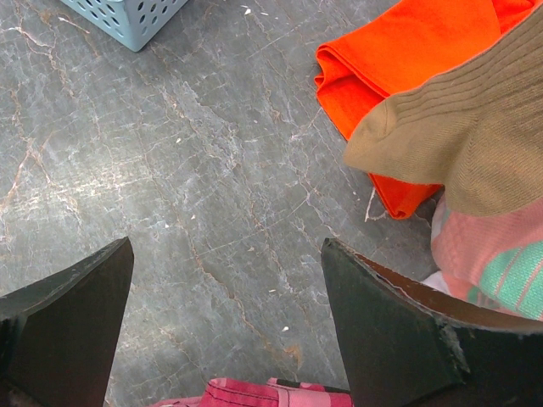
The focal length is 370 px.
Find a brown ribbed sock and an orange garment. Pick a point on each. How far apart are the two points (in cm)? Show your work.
Brown ribbed sock: at (485, 133), depth ≈ 16.4 cm
Orange garment: at (431, 33), depth ≈ 34.8 cm
Offset in the image plane ≈ 15.3 cm
Depth offset = 34.8 − 16.4 = 18.4 cm
Straight-line distance = √(offset in the image plane² + depth offset²) = √(15.3² + 18.4²) = 23.9 cm
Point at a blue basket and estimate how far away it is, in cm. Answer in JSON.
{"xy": [131, 19], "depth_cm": 29.3}
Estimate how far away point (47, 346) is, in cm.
8.0
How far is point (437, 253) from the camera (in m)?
0.29
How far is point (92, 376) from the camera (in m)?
0.11
